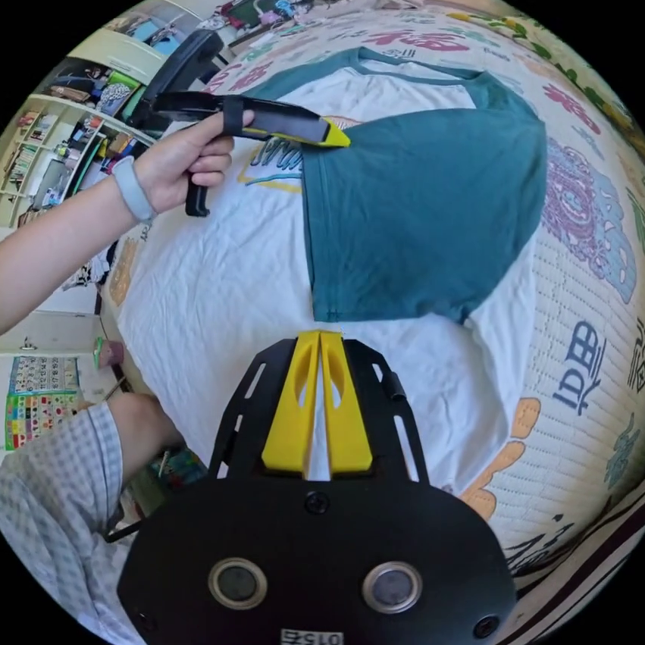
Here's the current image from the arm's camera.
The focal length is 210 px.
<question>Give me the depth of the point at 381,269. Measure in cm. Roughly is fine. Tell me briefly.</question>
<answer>Looks like 15 centimetres.</answer>
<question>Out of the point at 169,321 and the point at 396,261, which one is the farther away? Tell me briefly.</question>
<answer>The point at 169,321, I'd say.</answer>
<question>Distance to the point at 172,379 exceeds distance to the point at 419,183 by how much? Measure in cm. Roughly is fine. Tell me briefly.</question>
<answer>Roughly 10 centimetres farther from the camera.</answer>
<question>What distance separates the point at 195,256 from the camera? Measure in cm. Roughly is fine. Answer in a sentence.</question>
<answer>I'd say 24 centimetres.</answer>
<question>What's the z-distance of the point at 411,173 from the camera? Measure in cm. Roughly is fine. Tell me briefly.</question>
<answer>Close to 14 centimetres.</answer>
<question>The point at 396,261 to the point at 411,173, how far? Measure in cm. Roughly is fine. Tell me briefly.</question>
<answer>Close to 8 centimetres.</answer>
